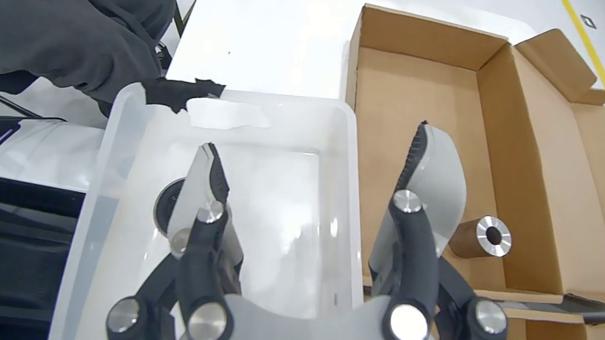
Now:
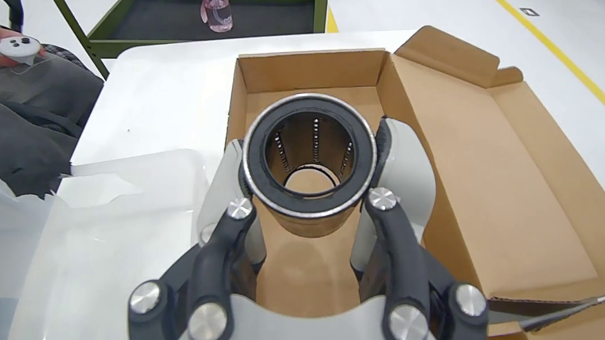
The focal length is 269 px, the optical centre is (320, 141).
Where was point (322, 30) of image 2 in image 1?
out of view
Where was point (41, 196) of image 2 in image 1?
[176, 110]
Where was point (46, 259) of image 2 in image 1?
[150, 167]
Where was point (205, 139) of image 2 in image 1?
[308, 82]
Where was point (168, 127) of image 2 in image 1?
[271, 60]
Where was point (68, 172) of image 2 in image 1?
[215, 94]
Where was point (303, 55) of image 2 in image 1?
[427, 23]
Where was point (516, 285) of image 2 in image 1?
[580, 287]
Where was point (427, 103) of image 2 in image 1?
[536, 107]
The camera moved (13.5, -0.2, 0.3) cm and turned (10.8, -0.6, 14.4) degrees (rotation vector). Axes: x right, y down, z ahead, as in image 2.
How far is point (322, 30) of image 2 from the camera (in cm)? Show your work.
In image 1: out of view, so can't triangulate
Depth ≈ 67.5 cm
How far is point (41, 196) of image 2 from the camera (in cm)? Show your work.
In image 1: (176, 110)
Lens distortion: too large to triangulate
Depth ≈ 23.7 cm
